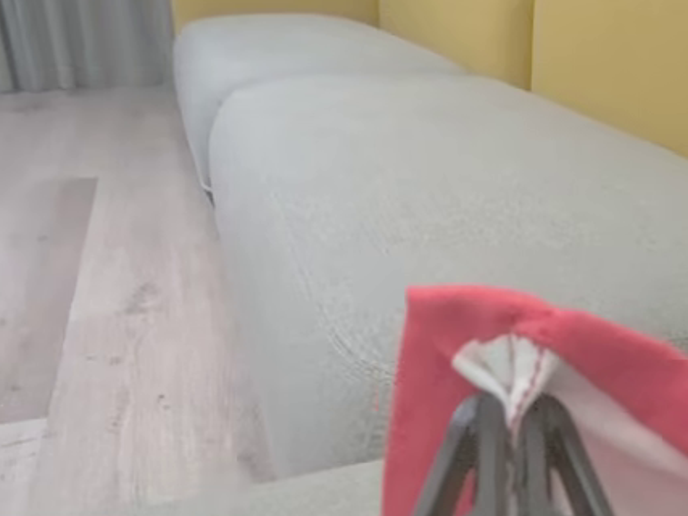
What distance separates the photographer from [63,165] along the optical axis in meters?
2.348

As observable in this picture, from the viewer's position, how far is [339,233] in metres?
0.726

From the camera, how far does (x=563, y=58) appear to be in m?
1.408

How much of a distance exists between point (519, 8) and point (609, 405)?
1595 millimetres

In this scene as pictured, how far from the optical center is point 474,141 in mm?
962

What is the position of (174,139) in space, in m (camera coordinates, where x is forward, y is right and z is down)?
(2.634, -0.501, -0.355)

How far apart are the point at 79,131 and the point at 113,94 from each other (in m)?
0.621

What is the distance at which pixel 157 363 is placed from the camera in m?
1.260

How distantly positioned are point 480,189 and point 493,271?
0.635ft

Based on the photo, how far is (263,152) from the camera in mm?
1061

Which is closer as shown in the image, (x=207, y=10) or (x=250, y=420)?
(x=250, y=420)

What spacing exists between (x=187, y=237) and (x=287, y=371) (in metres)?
1.182

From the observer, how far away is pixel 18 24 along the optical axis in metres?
3.367

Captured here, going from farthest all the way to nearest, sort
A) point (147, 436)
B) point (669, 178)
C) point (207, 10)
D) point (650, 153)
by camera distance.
point (207, 10) > point (147, 436) > point (650, 153) > point (669, 178)

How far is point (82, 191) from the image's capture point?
2.111 m

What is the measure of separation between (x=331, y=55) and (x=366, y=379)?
1.265m

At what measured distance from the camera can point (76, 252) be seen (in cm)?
172.2

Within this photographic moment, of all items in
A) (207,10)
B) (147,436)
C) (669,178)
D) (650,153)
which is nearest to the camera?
(669,178)

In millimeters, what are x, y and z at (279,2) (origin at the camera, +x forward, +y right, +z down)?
(2671, -184, -795)

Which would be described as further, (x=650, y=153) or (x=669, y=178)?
(x=650, y=153)

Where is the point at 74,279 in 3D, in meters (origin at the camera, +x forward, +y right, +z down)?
(1.575, -0.483, 0.047)

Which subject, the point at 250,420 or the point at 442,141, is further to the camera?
the point at 250,420

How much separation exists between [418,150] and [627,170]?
0.239 metres
